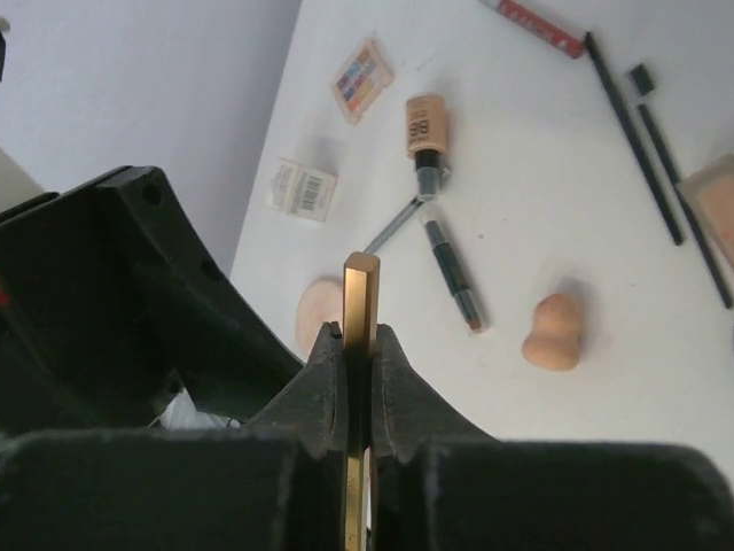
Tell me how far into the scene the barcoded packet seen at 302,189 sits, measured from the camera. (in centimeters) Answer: It's about 55.2 cm away.
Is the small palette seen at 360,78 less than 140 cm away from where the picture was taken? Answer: Yes
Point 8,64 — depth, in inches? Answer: 21.4 in.
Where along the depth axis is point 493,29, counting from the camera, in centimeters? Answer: 43.4 cm or so.
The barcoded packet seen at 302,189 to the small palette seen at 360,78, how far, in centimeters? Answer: I get 14.3 cm.
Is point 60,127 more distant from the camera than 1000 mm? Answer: No
